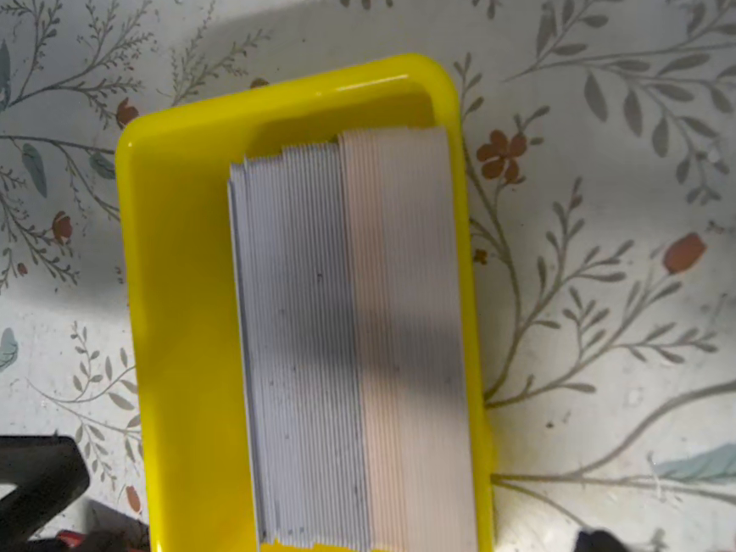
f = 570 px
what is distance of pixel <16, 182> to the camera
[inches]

Roughly 9.1 inches.

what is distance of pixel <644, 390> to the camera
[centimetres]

Roughly 14.1 centimetres.

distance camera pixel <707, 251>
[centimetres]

Roughly 13.2 centimetres.

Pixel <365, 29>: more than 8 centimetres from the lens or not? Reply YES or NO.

YES.

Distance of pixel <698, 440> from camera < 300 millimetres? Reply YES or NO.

YES.

